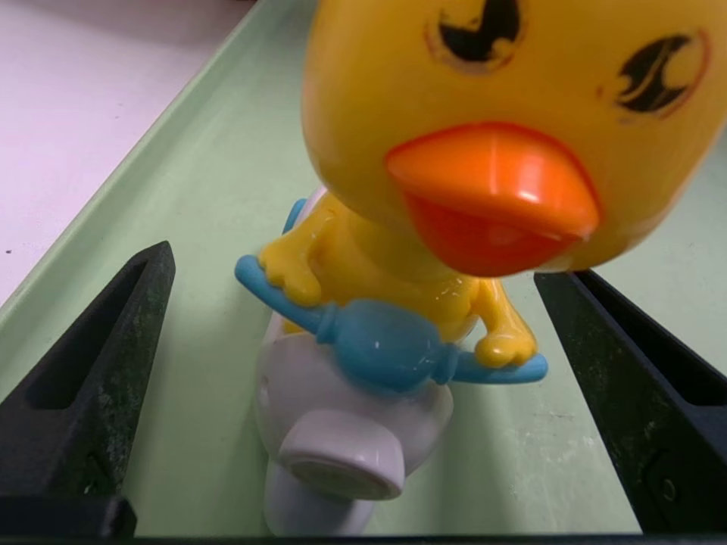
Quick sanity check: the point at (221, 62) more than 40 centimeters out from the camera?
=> No.
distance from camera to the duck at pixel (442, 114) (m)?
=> 0.048 meters.
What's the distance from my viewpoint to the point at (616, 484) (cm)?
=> 13.5 centimeters.
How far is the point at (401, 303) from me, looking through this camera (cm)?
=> 8.5 centimeters.
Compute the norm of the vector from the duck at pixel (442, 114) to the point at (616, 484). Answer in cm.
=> 12.7 centimeters.
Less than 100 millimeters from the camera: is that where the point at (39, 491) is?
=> Yes.
